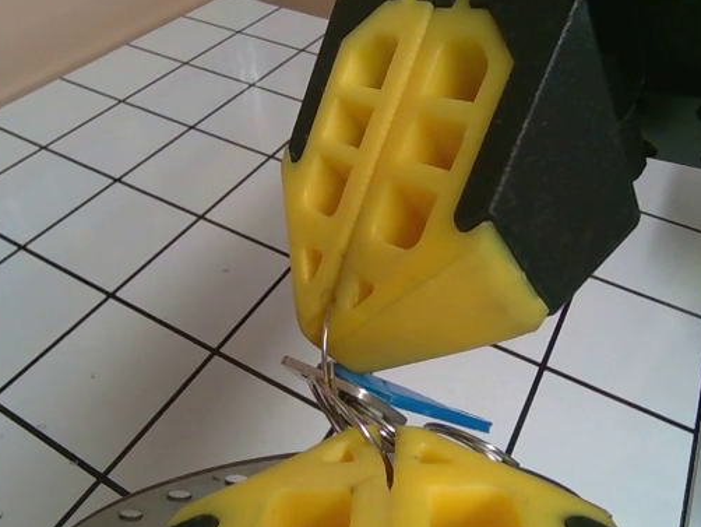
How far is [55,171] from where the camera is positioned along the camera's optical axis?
0.52 meters

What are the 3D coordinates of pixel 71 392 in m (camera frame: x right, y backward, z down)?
(-0.179, -0.364, 0.083)

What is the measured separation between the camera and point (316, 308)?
10.0 cm

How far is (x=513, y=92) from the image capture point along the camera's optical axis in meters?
0.08

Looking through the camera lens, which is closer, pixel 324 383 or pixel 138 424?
pixel 324 383

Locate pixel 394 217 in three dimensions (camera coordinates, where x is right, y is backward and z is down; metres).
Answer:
(0.008, -0.095, -0.008)

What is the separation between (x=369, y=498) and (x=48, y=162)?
1.838 feet

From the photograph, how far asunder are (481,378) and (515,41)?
12.27 inches

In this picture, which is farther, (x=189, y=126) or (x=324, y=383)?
(x=189, y=126)

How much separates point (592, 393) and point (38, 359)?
37.1 cm

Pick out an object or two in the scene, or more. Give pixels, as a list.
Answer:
- grey perforated keyring (379,404)
- key (423,399)

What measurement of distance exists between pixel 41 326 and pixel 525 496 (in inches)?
16.20

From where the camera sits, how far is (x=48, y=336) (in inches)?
15.56

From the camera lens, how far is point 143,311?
0.41 metres

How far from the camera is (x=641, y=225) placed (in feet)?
1.52

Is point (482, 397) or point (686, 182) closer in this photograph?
point (482, 397)

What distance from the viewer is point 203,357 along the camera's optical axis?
381mm

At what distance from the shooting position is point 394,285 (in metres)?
0.09
